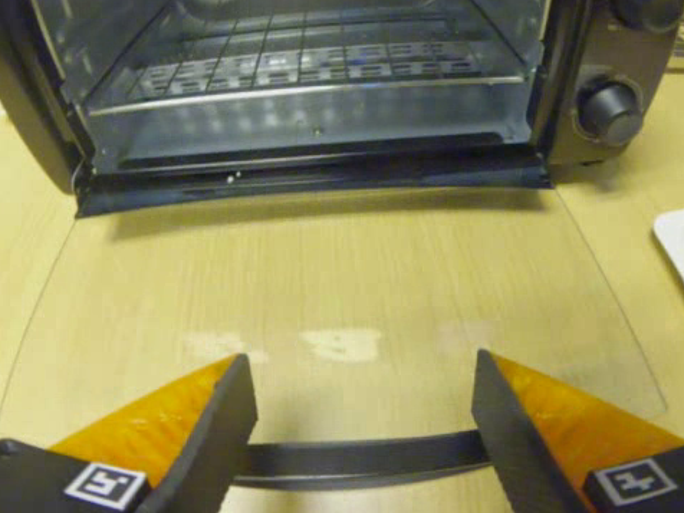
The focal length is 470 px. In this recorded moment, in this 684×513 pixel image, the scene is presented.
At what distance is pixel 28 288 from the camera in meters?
0.238

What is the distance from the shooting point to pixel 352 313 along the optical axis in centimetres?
22.3

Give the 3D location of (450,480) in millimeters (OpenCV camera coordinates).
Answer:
(42, 110, 174)

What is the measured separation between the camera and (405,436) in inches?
7.38

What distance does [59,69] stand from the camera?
189 millimetres

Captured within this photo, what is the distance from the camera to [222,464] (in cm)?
11.1

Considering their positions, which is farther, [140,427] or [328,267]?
[328,267]

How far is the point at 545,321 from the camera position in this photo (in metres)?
0.213

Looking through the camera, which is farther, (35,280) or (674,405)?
(35,280)

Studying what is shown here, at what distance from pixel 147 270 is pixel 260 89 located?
12.9 cm

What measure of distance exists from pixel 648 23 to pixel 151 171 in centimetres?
27.1

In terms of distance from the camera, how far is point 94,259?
9.76 inches

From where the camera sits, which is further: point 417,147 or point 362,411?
point 417,147

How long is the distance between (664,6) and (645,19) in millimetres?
13

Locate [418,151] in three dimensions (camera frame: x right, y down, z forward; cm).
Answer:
(4.1, -6.3, 24.1)

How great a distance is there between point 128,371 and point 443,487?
0.507ft

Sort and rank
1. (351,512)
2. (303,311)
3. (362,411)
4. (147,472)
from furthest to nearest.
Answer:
(303,311) > (362,411) > (351,512) > (147,472)

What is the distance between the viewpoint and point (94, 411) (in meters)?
0.196

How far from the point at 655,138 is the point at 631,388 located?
0.221 metres

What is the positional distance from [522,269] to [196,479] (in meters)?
0.194

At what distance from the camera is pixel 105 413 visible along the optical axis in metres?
0.196

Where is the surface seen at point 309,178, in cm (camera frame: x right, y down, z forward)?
(-1.7, -4.6, 24.3)

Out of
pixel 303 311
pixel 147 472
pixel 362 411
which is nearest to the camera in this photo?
pixel 147 472
